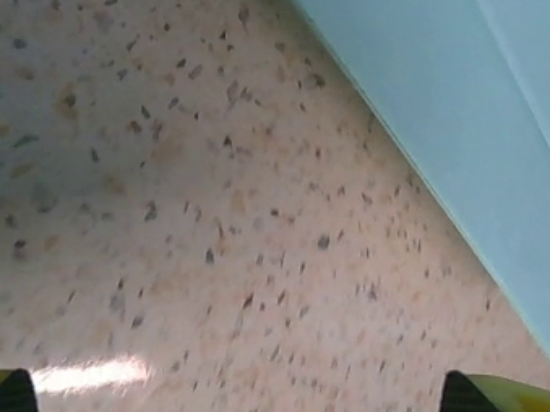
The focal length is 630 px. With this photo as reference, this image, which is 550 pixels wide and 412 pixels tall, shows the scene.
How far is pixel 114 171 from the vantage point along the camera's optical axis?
0.108 metres

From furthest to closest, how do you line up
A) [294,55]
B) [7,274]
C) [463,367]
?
[463,367]
[294,55]
[7,274]

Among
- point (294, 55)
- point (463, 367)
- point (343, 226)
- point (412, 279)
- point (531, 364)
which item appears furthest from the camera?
point (531, 364)

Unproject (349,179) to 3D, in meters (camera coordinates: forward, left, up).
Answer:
(0.146, -0.017, 0.006)

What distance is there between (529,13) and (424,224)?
62 millimetres

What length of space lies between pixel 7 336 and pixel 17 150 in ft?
0.102

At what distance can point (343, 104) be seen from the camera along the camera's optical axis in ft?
0.456

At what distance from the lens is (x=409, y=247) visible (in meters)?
0.165

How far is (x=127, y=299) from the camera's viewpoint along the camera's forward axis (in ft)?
0.379

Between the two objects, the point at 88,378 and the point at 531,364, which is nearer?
the point at 88,378

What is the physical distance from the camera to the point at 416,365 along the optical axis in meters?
0.179

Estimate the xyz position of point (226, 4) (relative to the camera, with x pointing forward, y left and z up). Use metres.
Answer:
(0.114, 0.009, 0.037)

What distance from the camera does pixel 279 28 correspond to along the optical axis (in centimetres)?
12.4

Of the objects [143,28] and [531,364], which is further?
[531,364]

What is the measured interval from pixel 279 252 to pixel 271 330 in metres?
0.018

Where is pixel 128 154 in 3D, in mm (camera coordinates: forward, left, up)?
(109, 26, 9)

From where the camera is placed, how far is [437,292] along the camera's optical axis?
0.178 m

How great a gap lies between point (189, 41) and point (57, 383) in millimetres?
65

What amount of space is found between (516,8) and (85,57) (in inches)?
4.53

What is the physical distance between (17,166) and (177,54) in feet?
0.112

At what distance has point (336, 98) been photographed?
0.451 feet

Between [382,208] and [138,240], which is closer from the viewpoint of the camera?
[138,240]

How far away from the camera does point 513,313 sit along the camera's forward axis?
207 mm
